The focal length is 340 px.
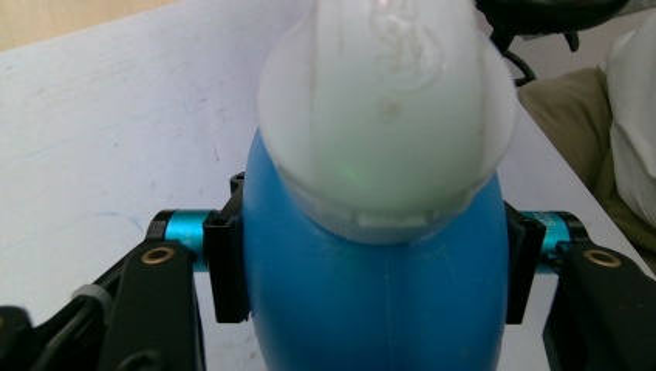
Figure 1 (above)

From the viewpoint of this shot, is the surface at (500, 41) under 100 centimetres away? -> yes
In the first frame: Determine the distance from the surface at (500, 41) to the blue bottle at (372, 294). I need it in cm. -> about 84 centimetres
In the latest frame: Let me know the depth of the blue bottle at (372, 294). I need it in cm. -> about 6 centimetres
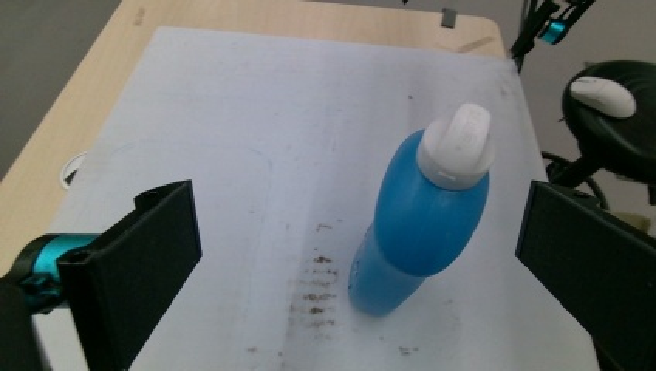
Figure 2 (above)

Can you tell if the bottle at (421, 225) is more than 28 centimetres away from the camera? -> no
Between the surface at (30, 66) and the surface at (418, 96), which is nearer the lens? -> the surface at (418, 96)
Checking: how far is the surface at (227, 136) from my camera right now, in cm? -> about 38 centimetres
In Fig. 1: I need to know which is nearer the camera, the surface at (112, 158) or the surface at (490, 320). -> the surface at (490, 320)
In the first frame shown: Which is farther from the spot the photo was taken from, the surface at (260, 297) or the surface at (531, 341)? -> the surface at (531, 341)
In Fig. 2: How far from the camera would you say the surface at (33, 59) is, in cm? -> about 134 centimetres
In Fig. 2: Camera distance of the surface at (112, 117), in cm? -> about 39 centimetres
